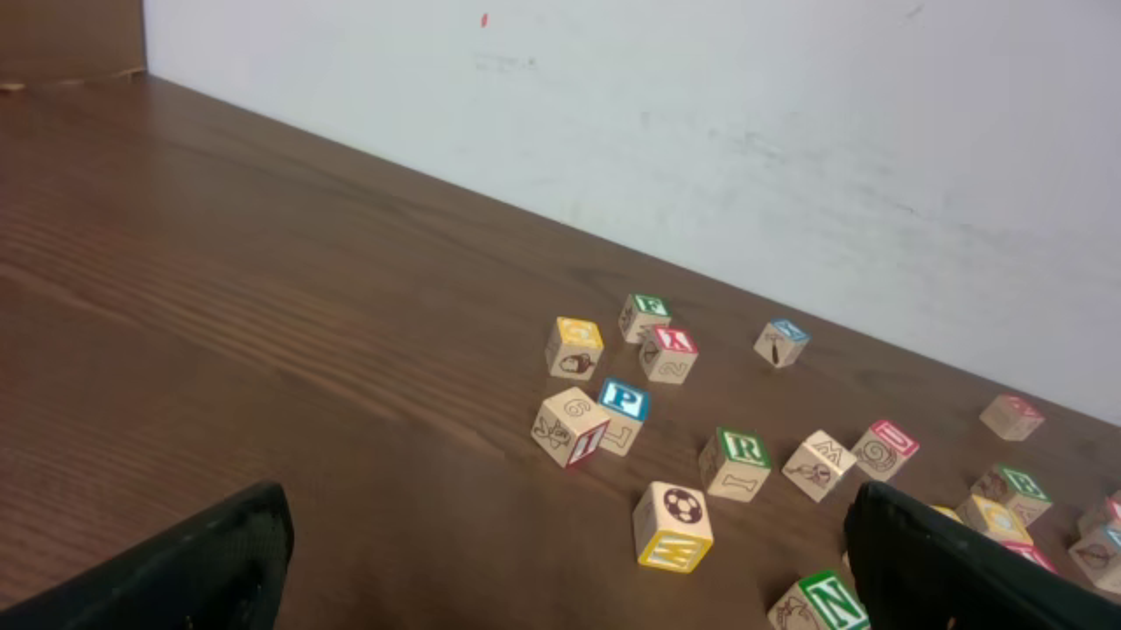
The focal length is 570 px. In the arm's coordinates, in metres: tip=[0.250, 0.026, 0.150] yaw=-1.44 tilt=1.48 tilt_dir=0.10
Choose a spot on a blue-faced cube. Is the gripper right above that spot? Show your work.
Blue-faced cube: pixel (624, 401)
Going straight down, the gripper lands: below the image
Offset right in the image ≈ 0.079 m
Offset up in the image ≈ 0.203 m
Image right, in the arm's axes = (cos(yaw), sin(yaw)) = (cos(-1.44), sin(-1.44)) = (0.130, -0.991)
Image up, in the arm's axes = (-sin(yaw), cos(yaw)) = (0.991, 0.130)
Move = offset right · image right + offset up · image up = 0.079 · (0.130, -0.991) + 0.203 · (0.991, 0.130) = (0.211, -0.052) m
Goal = tip + move = (0.250, 0.026) + (0.211, -0.052) = (0.461, -0.026) m
Distance to move = √(0.211² + (-0.052)²) = 0.217 m
Lined up (within 0.02 m)? 0.217 ≥ 0.02, so no
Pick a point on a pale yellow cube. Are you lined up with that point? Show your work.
Pale yellow cube: pixel (573, 349)
Going straight down, the gripper lands: below the image
Offset right in the image ≈ 0.049 m
Offset up in the image ≈ 0.251 m
Image right, in the arm's axes = (cos(yaw), sin(yaw)) = (cos(-1.44), sin(-1.44)) = (0.130, -0.991)
Image up, in the arm's axes = (-sin(yaw), cos(yaw)) = (0.991, 0.130)
Move = offset right · image right + offset up · image up = 0.049 · (0.130, -0.991) + 0.251 · (0.991, 0.130) = (0.255, -0.016) m
Goal = tip + move = (0.250, 0.026) + (0.255, -0.016) = (0.505, 0.010) m
Distance to move = √(0.255² + (-0.016)²) = 0.256 m
Lined up (within 0.02 m)? 0.256 ≥ 0.02, so no
